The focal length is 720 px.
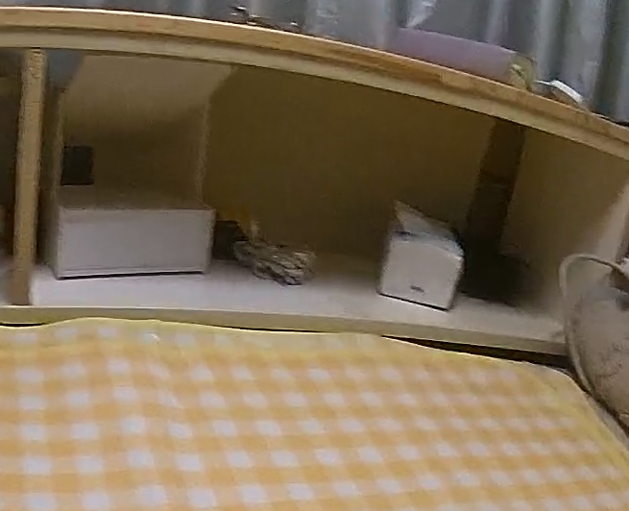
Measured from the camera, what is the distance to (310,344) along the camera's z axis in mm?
738

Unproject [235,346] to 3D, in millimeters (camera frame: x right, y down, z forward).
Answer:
(-78, 90, 700)

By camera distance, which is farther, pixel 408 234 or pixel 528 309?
pixel 528 309

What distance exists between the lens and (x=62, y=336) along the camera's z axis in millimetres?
635

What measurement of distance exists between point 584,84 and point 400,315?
584mm

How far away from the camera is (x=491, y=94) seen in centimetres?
74.3

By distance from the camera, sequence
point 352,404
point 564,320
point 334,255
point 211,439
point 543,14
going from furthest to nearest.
point 543,14 → point 334,255 → point 564,320 → point 352,404 → point 211,439

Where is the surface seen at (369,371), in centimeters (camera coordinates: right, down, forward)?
(5.6, 11.5, 72.2)

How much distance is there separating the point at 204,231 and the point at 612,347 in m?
0.493

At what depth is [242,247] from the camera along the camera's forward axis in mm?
869

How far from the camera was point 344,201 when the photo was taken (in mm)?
1009

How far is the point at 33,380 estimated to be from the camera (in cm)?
56.9

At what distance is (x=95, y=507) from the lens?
45.0cm

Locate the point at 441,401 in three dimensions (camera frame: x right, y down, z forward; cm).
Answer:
(12.9, 14.1, 70.4)

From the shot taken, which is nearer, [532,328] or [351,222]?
[532,328]

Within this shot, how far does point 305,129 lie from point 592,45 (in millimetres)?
537

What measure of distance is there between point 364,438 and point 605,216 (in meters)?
0.498

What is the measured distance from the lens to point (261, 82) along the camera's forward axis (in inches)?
35.87

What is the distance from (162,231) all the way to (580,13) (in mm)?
790

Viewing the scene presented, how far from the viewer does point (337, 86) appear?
951 millimetres

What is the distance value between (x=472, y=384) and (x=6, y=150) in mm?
540

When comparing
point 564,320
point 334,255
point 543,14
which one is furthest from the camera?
point 543,14

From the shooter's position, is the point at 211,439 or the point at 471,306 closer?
the point at 211,439
